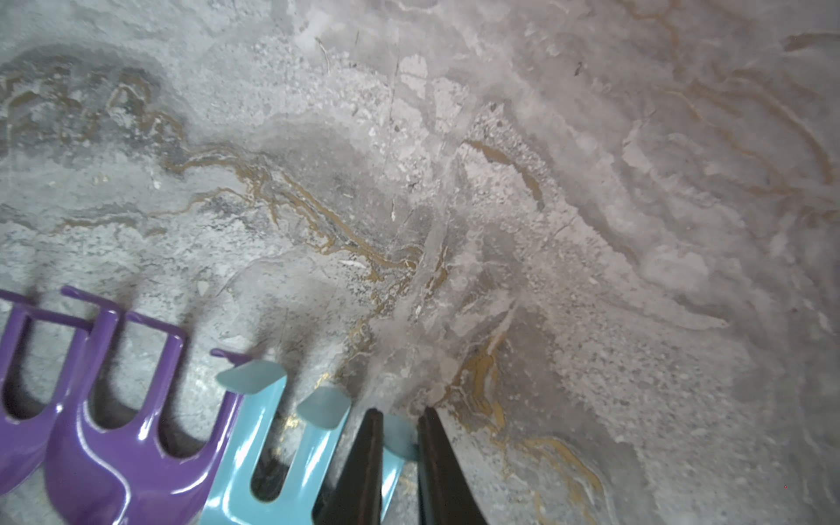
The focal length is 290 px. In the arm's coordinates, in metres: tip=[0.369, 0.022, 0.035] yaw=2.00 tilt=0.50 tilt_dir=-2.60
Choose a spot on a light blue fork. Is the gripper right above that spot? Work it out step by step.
Light blue fork: at (304, 467)
Going straight down, the gripper lands at: (408, 391)
Offset right in the image ≈ -0.040 m
Offset up in the image ≈ -0.026 m
Image right, in the arm's axes = (cos(yaw), sin(yaw)) = (cos(2.00), sin(2.00)) = (-0.416, 0.909)
Image up, in the arm's axes = (-sin(yaw), cos(yaw)) = (-0.909, -0.416)
Move = offset right × image right + offset up × image up = -0.040 × (-0.416, 0.909) + (-0.026) × (-0.909, -0.416) = (0.040, -0.026) m
Goal = tip + move = (0.369, 0.022) + (0.040, -0.026) = (0.409, -0.004) m
Distance to move = √(0.040² + (-0.026)²) = 0.048 m
Lined up (within 0.02 m)? 0.048 ≥ 0.02, so no
